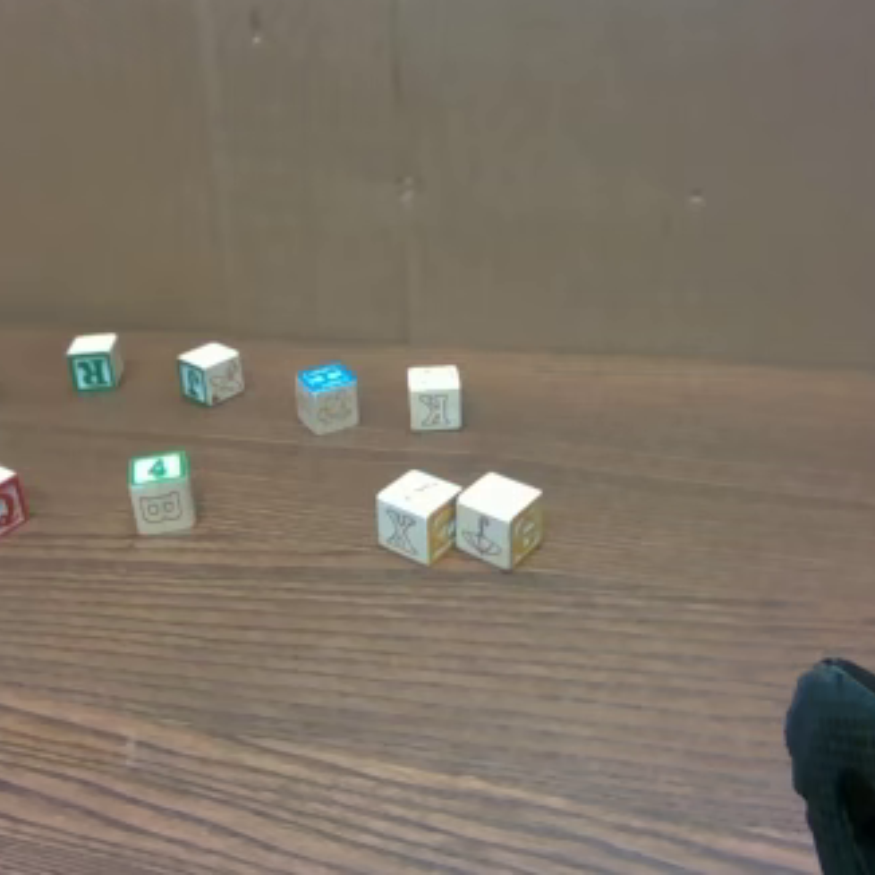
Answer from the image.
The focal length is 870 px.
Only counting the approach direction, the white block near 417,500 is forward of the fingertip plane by twenty-eight centimetres.
